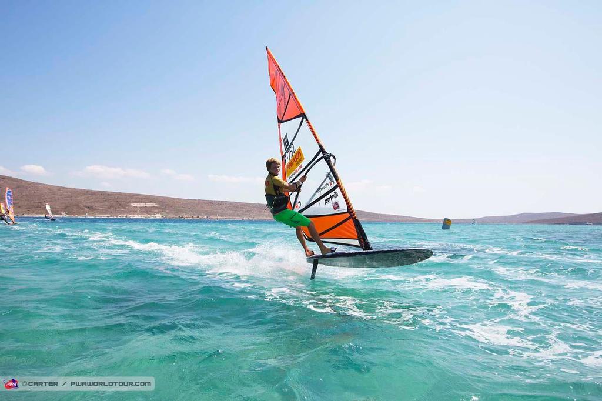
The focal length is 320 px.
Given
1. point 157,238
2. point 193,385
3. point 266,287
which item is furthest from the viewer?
point 157,238

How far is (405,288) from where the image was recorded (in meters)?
7.80

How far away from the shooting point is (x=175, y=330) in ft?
14.4

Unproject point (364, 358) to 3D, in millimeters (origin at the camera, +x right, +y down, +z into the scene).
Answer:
(735, 1819, 3689)

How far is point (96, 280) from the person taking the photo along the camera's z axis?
7418 millimetres

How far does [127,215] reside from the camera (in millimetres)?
75750

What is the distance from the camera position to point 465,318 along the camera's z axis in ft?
17.7

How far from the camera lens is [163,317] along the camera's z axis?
16.4 feet

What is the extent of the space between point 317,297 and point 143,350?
11.8ft

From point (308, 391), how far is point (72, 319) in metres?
3.81

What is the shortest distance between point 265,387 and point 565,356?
12.4 ft

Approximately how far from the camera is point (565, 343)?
174 inches

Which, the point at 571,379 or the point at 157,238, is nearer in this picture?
the point at 571,379

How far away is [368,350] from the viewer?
3.94 metres

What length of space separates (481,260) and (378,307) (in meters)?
9.34

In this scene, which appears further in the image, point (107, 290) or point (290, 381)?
point (107, 290)

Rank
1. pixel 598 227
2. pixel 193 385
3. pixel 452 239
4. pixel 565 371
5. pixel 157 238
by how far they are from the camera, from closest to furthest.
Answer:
pixel 193 385, pixel 565 371, pixel 157 238, pixel 452 239, pixel 598 227

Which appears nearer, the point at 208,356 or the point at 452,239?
the point at 208,356

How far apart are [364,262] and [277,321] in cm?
254

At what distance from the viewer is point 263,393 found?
2.89m

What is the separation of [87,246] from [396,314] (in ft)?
48.4

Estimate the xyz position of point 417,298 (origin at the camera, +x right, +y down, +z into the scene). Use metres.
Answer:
(2.47, 2.08, 6.79)

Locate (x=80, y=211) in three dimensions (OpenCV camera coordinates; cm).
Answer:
(-4839, 238, 7019)
